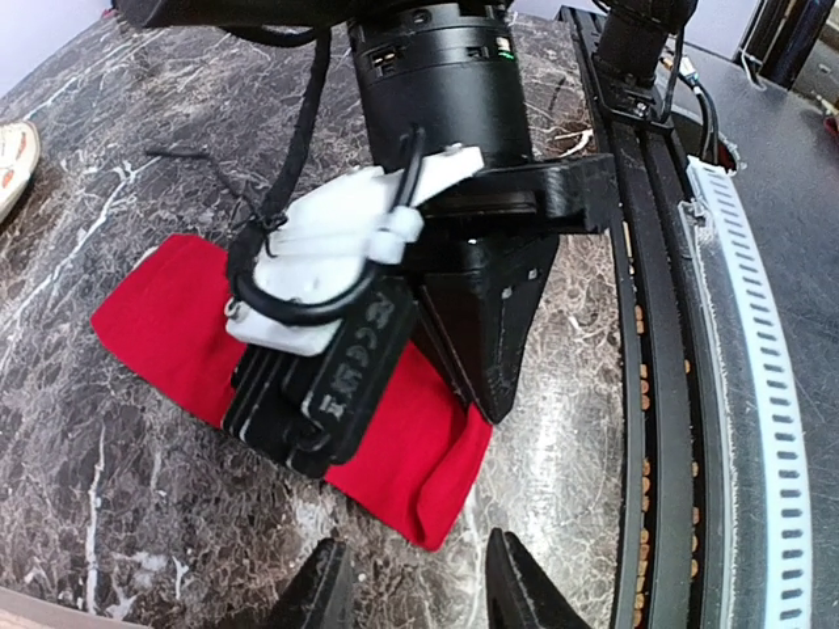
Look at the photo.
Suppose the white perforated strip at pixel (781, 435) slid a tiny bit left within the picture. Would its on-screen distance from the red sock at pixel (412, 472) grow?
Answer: no
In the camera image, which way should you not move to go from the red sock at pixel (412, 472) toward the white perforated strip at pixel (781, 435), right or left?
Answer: left
